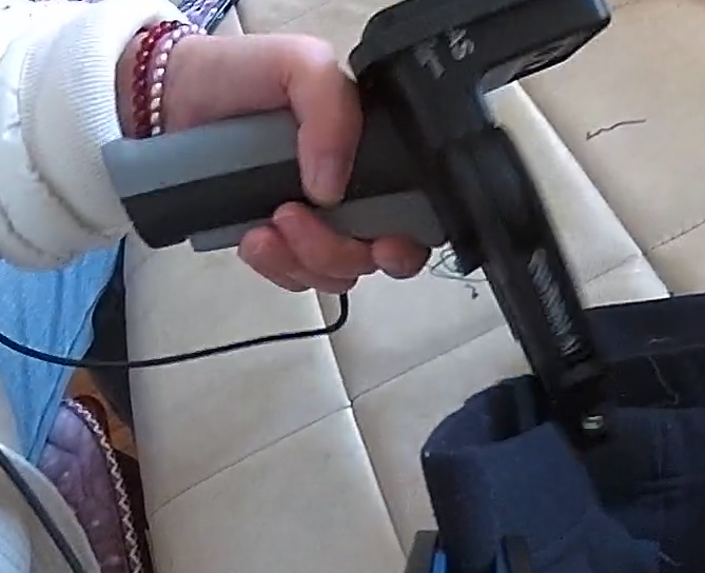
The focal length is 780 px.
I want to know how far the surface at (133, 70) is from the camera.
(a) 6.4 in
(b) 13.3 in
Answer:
(b)
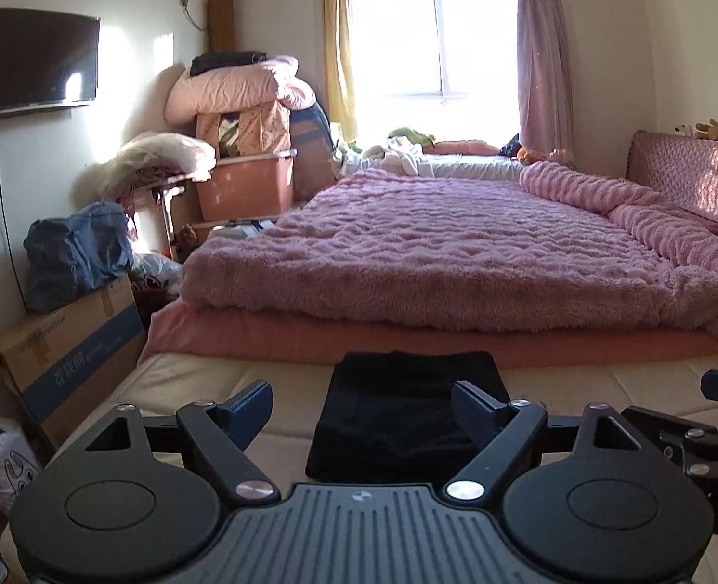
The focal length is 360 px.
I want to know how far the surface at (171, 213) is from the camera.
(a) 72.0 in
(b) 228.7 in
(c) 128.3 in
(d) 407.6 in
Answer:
(a)
